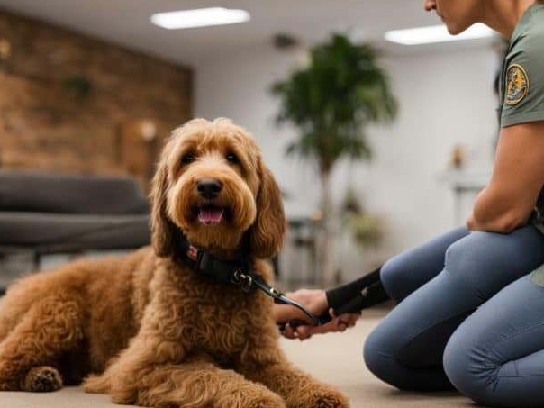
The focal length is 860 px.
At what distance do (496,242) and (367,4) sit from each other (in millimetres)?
7811

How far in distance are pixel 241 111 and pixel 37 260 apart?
7.55 m

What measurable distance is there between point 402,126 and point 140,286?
393 inches

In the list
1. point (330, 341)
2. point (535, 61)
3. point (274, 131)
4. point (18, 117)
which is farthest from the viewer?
point (274, 131)

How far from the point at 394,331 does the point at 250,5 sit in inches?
309

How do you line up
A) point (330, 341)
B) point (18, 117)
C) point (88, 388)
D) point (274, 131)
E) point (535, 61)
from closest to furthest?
point (535, 61) < point (88, 388) < point (330, 341) < point (18, 117) < point (274, 131)

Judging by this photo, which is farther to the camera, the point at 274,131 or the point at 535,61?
the point at 274,131

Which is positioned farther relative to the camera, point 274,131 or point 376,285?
point 274,131

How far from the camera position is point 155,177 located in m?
2.20

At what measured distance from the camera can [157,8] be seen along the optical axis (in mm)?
9706

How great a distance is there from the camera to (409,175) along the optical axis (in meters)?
11.9

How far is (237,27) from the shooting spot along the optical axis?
10.8m

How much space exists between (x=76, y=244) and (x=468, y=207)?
5997mm

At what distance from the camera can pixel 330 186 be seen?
40.2 feet

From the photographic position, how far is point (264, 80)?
40.8ft

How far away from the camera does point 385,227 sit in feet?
39.1

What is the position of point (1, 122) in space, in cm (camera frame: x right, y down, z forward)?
(-298, -89, 933)

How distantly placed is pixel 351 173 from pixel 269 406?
1042 centimetres

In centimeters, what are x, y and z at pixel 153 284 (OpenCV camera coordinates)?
(-30, 20, 218)

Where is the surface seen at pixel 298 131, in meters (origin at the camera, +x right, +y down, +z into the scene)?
(0.37, -1.00, 11.92)

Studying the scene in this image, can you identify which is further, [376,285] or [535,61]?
[376,285]

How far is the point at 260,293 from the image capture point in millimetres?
2152

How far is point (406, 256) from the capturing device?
2386 millimetres
